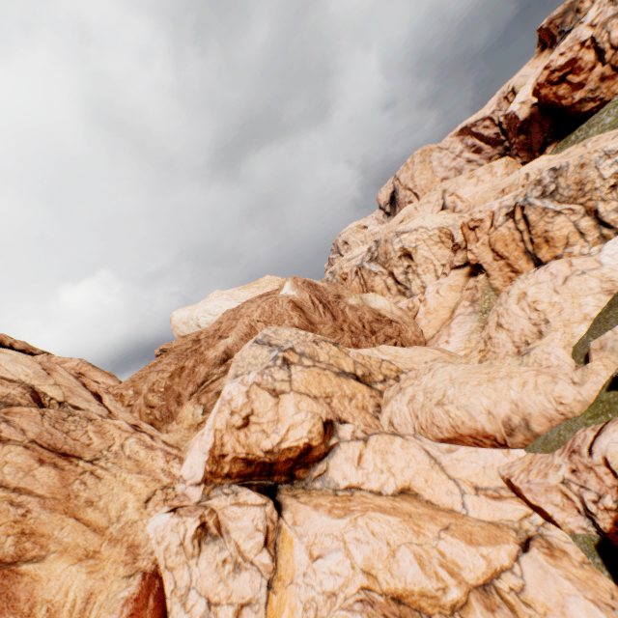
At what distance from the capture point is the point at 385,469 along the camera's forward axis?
1024 cm

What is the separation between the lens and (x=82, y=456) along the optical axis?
11.8 metres

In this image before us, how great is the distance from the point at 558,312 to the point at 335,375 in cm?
867

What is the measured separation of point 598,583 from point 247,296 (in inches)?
1217

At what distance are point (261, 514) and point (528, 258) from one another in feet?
84.7

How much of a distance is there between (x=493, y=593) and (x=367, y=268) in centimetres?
4546

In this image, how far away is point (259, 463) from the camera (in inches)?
422

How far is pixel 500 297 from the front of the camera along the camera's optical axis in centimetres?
1277

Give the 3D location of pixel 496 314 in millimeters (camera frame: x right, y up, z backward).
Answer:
(7493, -212, -12328)

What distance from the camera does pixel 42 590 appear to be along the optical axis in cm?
722

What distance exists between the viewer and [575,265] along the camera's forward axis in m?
11.1

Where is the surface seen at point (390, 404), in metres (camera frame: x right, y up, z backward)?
(3.49, -4.07, -13.22)

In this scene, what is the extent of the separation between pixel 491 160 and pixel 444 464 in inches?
3555

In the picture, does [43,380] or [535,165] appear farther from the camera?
[535,165]

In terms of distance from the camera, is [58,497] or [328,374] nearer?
[58,497]

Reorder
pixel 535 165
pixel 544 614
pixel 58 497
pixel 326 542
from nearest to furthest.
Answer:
pixel 544 614 → pixel 326 542 → pixel 58 497 → pixel 535 165

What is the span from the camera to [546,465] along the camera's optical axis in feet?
26.3

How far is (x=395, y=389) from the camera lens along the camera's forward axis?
13.9 m

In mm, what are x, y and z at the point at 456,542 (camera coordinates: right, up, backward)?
(3643, -5769, -7645)

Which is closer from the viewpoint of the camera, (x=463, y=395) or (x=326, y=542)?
(x=326, y=542)

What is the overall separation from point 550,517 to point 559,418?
244 cm

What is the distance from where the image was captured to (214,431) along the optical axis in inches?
424

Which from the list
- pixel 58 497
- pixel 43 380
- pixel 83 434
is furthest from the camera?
pixel 43 380
